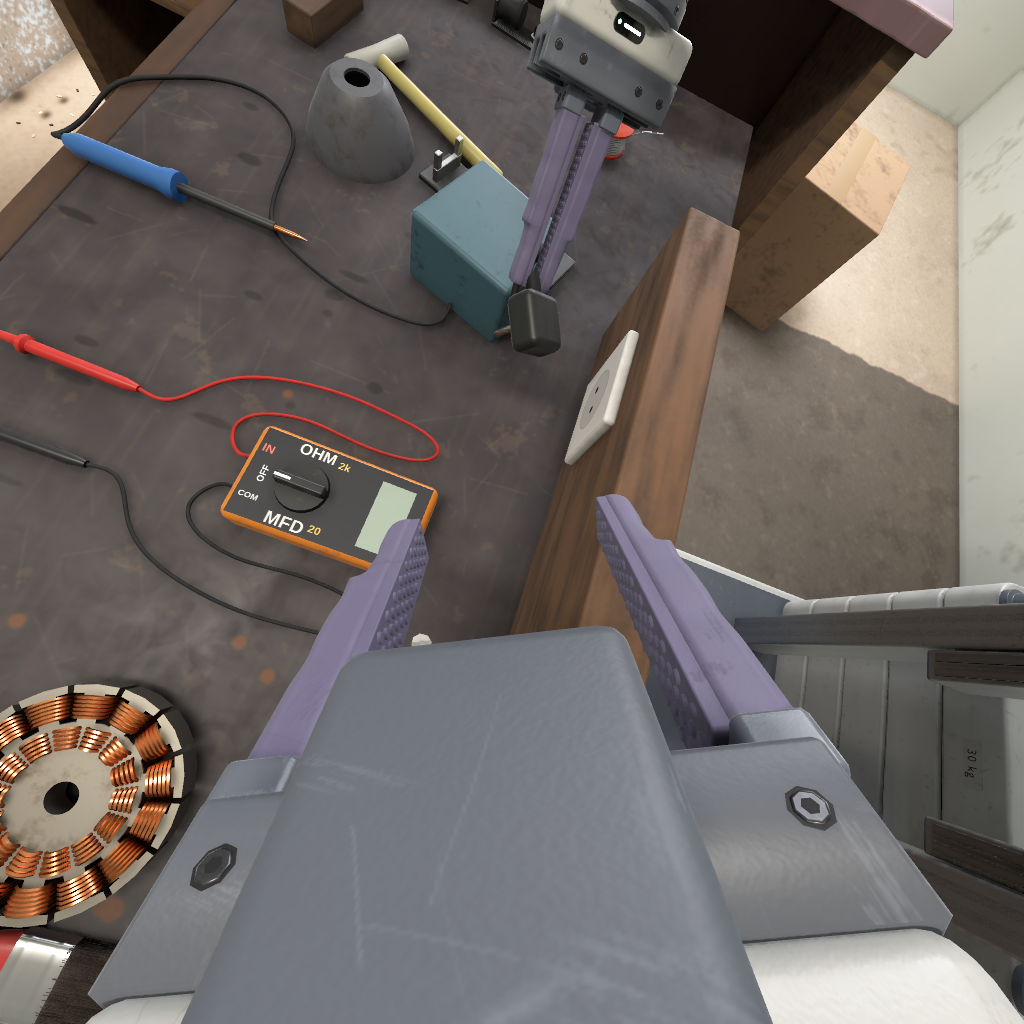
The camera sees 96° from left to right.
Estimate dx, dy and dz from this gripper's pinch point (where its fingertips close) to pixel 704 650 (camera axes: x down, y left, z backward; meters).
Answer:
(0.020, -0.037, 0.081)

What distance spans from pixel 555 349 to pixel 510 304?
0.044 meters

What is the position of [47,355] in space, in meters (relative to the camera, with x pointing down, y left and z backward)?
(-0.120, 0.357, -0.353)

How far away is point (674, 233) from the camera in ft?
1.186

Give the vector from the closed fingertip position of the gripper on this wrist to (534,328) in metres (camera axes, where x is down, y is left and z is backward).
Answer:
(-0.131, -0.016, -0.146)

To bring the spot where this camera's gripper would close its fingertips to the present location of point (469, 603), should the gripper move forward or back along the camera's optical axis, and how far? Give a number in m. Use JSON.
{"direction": "forward", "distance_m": 0.222}

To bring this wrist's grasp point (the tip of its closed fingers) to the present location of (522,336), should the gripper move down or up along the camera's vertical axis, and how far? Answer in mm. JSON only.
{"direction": "up", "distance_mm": 128}

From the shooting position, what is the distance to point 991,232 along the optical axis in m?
1.809

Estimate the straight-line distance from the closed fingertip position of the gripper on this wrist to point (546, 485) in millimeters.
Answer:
271

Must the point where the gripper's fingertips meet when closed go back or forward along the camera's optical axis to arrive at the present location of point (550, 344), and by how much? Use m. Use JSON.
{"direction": "forward", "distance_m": 0.158}

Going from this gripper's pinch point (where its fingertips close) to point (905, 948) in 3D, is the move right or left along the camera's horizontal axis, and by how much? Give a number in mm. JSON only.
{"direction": "right", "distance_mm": 34}

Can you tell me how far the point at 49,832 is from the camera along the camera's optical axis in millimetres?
274

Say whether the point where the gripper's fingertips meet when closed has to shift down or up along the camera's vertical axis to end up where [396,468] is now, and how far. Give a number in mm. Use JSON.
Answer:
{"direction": "up", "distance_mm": 44}

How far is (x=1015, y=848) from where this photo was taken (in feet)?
1.538

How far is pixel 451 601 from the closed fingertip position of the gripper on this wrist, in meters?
0.236

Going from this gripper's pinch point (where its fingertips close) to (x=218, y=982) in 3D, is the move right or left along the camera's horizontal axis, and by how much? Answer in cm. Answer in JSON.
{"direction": "left", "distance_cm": 1.6}

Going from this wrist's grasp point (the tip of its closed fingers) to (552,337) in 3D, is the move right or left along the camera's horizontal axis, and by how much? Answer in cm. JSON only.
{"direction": "right", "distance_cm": 3.0}

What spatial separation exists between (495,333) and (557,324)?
4.6 centimetres

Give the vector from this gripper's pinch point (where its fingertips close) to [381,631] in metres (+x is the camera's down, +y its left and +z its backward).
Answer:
(0.023, 0.031, 0.057)

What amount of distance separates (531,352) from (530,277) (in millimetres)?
51
